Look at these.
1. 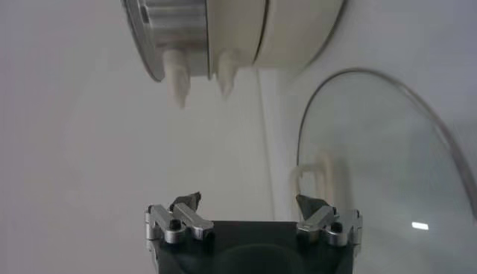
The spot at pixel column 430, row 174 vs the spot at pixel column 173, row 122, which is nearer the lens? The spot at pixel column 430, row 174
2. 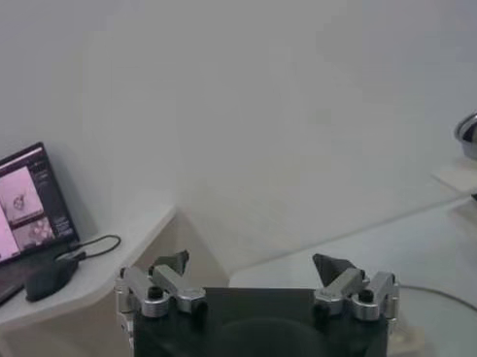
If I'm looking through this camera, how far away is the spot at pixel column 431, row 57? 59.2 cm
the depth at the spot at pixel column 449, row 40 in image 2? 58.0 cm
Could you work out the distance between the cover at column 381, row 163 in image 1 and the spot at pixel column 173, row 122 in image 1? 47.8 cm
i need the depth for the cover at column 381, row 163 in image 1 22.6 cm
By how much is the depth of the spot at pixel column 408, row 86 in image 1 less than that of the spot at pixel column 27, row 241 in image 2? 60.2 cm
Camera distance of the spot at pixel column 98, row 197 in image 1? 56.7 cm
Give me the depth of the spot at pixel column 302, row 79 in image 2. 64.1 cm
